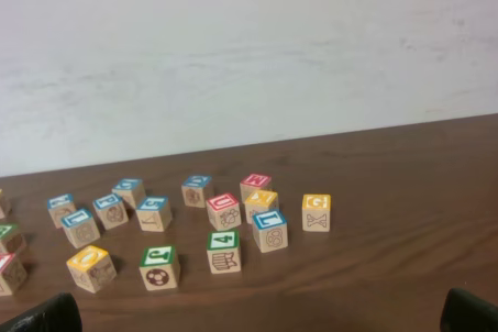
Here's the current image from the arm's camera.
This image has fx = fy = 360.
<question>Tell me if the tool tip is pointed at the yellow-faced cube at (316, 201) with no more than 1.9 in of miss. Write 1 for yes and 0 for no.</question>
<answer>0</answer>
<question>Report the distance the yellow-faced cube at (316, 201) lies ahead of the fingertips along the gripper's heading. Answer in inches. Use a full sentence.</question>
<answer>The approach-axis offset between the TCP and the yellow-faced cube at (316, 201) is 11.2 in.</answer>
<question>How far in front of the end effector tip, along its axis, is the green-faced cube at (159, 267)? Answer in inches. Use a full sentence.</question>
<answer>Along the gripper's pointing direction, the green-faced cube at (159, 267) lies ahead of the fingertips by 7.9 in.</answer>
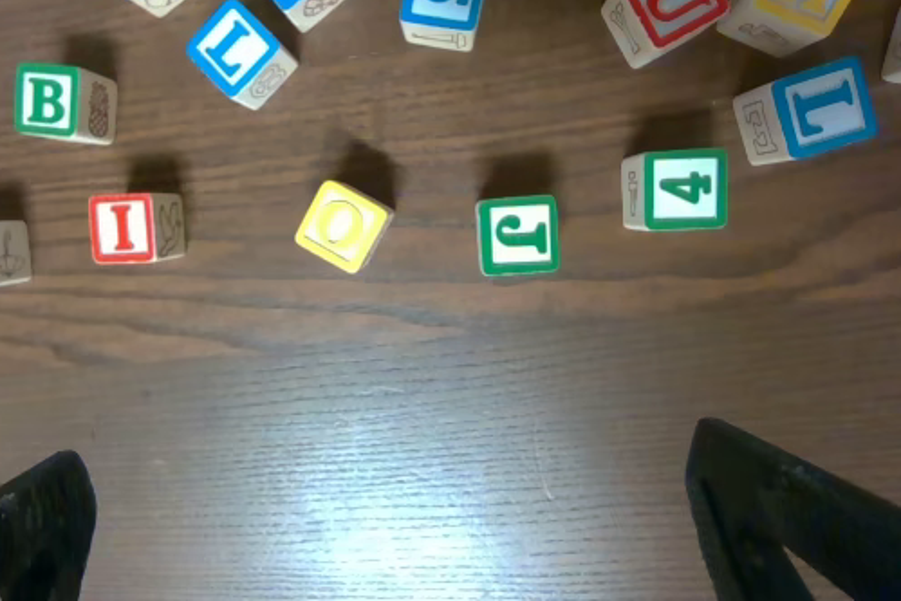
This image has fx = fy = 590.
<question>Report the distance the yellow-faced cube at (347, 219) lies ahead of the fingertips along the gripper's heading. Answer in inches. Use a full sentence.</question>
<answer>The approach-axis offset between the TCP and the yellow-faced cube at (347, 219) is 6.1 in.</answer>
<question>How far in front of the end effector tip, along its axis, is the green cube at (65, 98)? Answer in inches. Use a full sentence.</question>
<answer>Along the gripper's pointing direction, the green cube at (65, 98) lies ahead of the fingertips by 7.3 in.</answer>
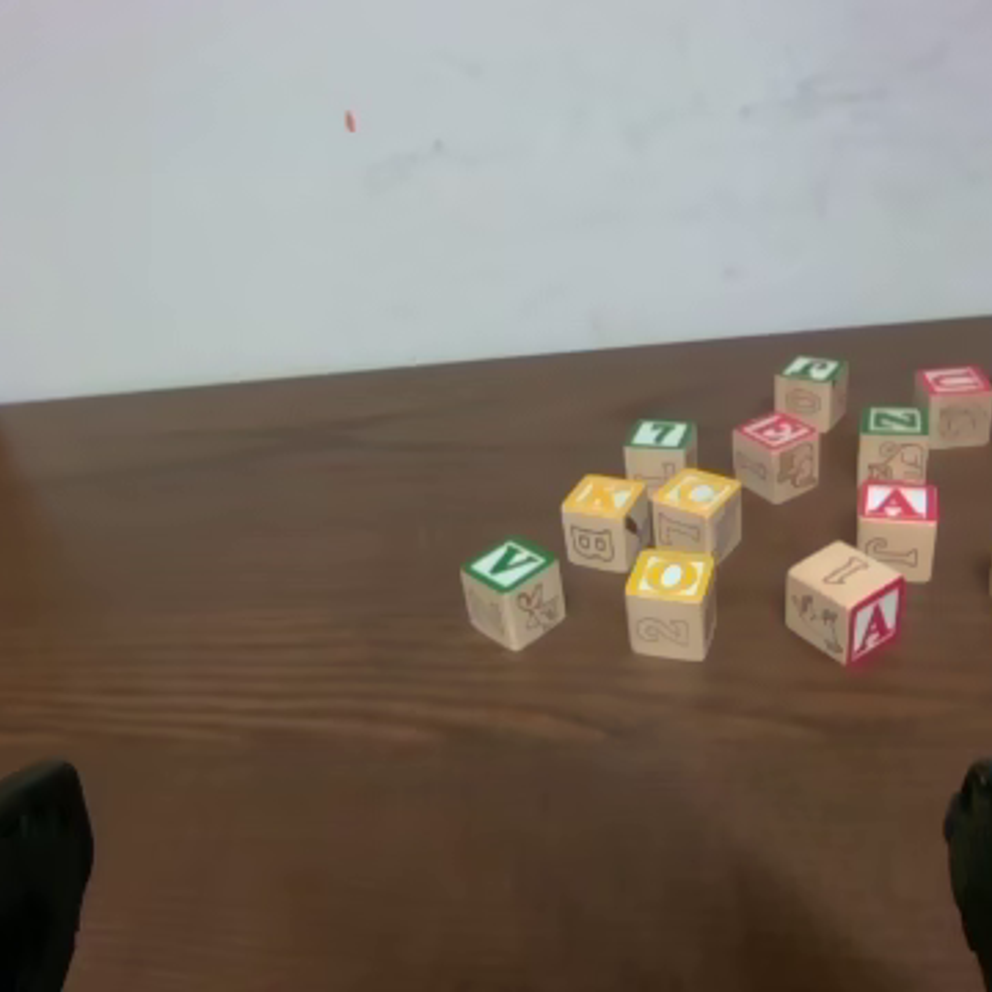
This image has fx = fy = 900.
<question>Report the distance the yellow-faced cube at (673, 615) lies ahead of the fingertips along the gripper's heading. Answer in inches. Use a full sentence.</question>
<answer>The approach-axis offset between the TCP and the yellow-faced cube at (673, 615) is 8.3 in.</answer>
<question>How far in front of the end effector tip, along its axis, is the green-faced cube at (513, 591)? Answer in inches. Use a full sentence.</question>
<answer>Along the gripper's pointing direction, the green-faced cube at (513, 591) lies ahead of the fingertips by 9.0 in.</answer>
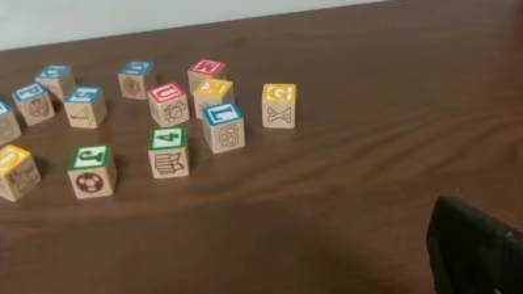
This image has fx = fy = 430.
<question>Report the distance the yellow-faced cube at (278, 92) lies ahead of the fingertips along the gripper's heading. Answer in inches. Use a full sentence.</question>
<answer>The approach-axis offset between the TCP and the yellow-faced cube at (278, 92) is 11.2 in.</answer>
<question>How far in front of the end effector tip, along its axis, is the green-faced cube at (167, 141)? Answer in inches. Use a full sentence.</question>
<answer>Along the gripper's pointing direction, the green-faced cube at (167, 141) lies ahead of the fingertips by 9.0 in.</answer>
